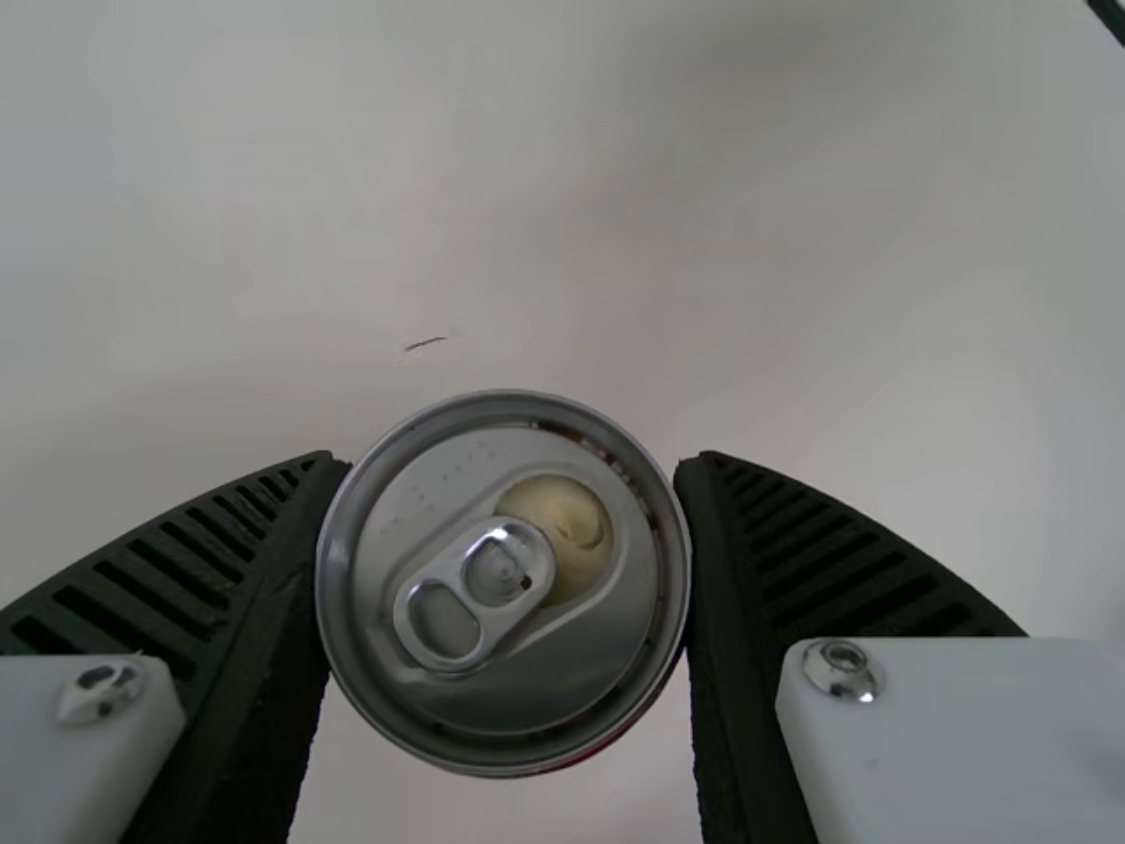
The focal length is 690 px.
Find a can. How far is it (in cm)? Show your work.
Pixel: (505, 544)
Edges: (503, 391), (503, 776)
Size in pixels = 776 − 391 = 385 px
Actual size ≈ 5.6 cm
Distance from the camera = focal length × actual size / size in pixels = 690 × 5.6 / 385 = 10.0 cm
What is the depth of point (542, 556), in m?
0.099
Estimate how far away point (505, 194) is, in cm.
32.4
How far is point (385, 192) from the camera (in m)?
0.320
